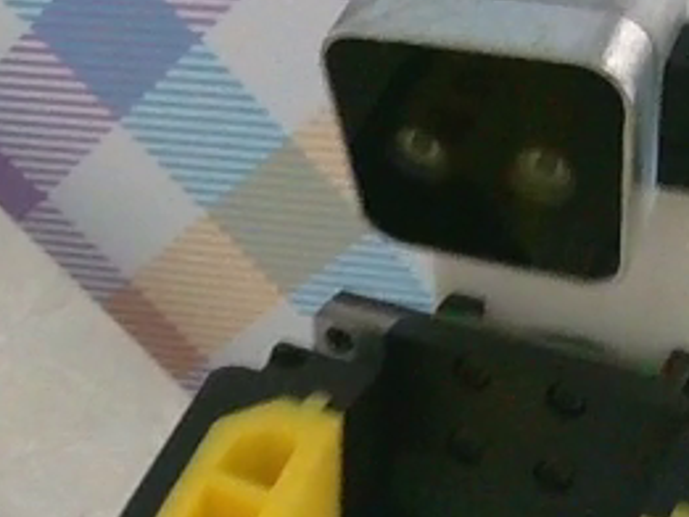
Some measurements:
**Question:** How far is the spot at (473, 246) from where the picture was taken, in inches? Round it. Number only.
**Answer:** 6

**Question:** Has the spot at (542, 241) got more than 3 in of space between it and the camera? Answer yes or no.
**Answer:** yes

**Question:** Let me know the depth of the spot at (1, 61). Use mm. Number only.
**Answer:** 745

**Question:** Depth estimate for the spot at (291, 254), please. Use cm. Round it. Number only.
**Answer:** 77

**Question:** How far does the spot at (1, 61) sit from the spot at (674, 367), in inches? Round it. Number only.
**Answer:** 26

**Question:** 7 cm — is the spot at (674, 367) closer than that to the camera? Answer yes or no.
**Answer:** no

